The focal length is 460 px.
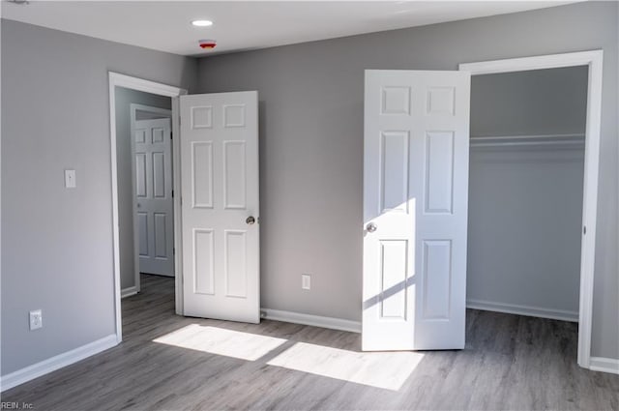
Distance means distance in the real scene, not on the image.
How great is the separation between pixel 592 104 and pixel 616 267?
3.57 ft

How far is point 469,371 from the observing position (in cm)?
310

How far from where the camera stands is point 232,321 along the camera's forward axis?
4.21 m

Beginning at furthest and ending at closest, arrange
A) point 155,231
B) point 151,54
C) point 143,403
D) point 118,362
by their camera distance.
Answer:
point 155,231 > point 151,54 > point 118,362 > point 143,403

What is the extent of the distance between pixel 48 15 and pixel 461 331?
3.60 metres

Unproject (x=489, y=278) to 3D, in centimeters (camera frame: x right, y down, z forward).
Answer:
(176, 72, 447)

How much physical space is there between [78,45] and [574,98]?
4105 mm

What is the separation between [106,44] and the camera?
141 inches

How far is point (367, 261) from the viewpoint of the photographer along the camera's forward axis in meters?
3.44

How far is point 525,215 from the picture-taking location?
4301mm

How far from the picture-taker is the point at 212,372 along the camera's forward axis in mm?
3121

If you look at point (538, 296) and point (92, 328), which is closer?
point (92, 328)

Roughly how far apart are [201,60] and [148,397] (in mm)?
3107

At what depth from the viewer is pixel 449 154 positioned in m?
3.36

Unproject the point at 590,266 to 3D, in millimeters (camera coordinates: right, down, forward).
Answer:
(1883, 408, 3074)

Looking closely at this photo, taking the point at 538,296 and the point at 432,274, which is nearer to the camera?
the point at 432,274

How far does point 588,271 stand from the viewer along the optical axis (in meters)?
3.08

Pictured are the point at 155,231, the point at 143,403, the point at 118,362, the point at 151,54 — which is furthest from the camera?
the point at 155,231

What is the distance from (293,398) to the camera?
2.74m

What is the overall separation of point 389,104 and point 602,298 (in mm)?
1955

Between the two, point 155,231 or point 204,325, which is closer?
point 204,325

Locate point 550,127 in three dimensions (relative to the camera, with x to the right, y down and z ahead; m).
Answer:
(2.19, -0.71, 4.16)

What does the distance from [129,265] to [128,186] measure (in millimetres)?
889
